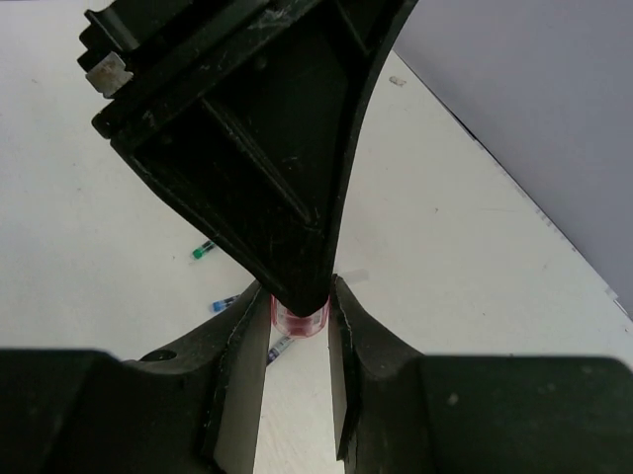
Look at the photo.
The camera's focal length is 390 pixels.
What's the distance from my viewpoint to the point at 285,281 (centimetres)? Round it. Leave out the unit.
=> 12
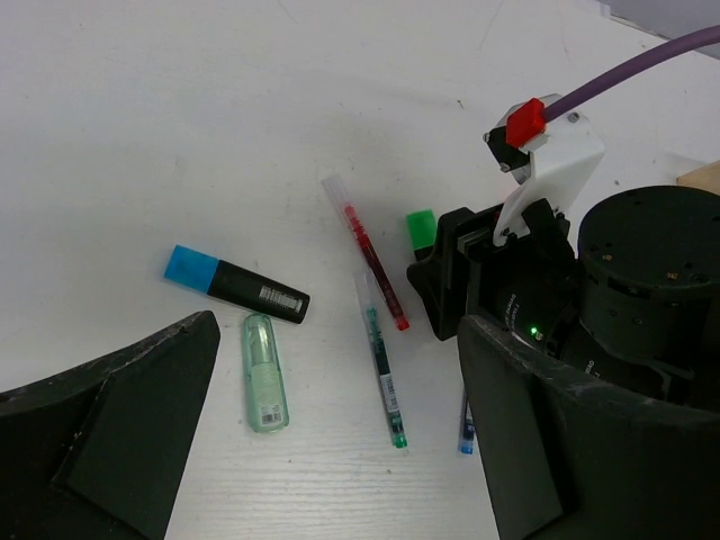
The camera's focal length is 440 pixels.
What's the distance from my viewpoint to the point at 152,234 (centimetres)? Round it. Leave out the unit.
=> 32
